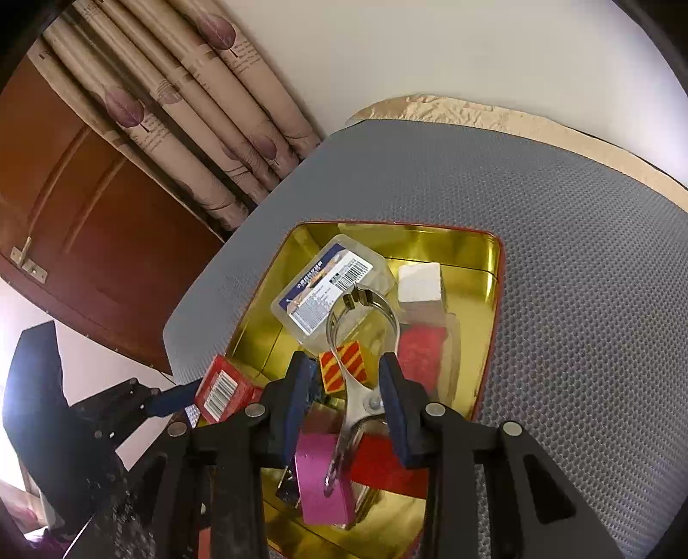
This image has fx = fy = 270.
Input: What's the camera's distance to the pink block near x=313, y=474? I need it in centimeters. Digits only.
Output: 13.0
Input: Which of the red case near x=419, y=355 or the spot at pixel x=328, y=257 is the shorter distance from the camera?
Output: red case near x=419, y=355
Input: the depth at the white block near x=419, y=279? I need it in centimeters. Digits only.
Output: 17.4
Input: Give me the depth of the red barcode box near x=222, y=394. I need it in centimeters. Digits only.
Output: 15.0
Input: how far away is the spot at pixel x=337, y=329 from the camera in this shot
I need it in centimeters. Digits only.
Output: 18.4
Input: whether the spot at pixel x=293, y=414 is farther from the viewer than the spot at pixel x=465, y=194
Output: No
